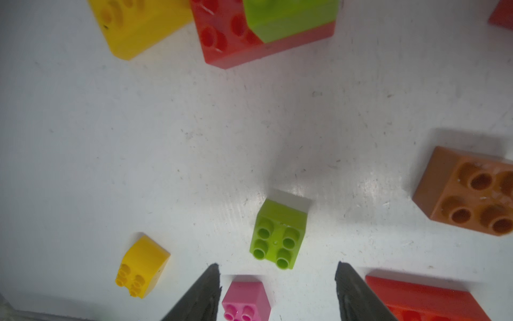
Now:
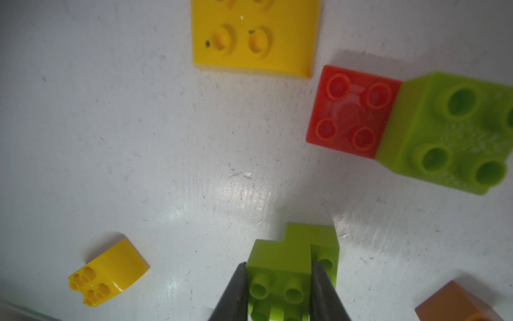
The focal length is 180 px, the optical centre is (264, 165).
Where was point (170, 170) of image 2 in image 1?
[146, 159]
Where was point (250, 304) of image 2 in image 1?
moved
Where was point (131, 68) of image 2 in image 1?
[90, 89]
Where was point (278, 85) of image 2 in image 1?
[183, 37]
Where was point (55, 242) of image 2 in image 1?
[106, 258]
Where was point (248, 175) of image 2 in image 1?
[199, 131]
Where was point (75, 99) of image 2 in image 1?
[72, 135]
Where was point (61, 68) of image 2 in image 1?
[56, 116]
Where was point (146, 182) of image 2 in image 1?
[136, 178]
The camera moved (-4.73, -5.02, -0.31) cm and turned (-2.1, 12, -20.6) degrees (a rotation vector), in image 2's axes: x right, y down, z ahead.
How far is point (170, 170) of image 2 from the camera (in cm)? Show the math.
Same point in image 1: (146, 159)
Lens distortion: small
Corrected for the turn = (146, 159) rotated by (2.1, -12, 20.6) degrees = (96, 94)
Shift in y = 94 - 170 = -76 px
Pixels from centre = 94 - 165 = -71 px
Depth = (focal length × move down - pixels from centre × move ahead) / shift = (180 × (-5.02) - (-71) × (-0.31)) / (-76) = (-903.6 - 22.01) / (-76) = -925.61 / (-76) = 12.2 cm
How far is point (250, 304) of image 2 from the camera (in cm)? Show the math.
Same point in image 1: it moved, so can't triangulate
Depth ≈ 8.4 cm
